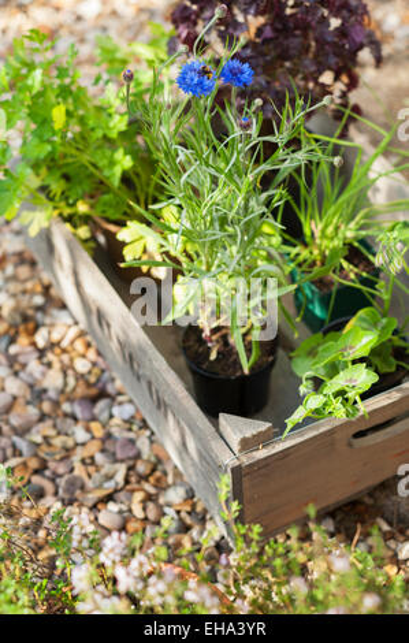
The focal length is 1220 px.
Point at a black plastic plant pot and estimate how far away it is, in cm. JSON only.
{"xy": [231, 389], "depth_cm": 135.6}
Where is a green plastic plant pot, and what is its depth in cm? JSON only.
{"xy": [323, 300], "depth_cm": 142.6}
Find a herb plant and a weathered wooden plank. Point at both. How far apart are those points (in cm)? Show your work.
Herb plant: pixel (219, 192), depth ≈ 121.6 cm
Weathered wooden plank: pixel (134, 363), depth ≈ 140.5 cm
Difference in the image plane ≈ 20.0 cm
Depth difference = 140.5 − 121.6 = 18.9 cm
Total distance = √(difference in the image plane² + depth difference²) = √(20.0² + 18.9²) = 27.5 cm
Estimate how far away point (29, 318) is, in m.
1.638
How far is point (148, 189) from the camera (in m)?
1.485
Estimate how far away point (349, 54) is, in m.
1.440
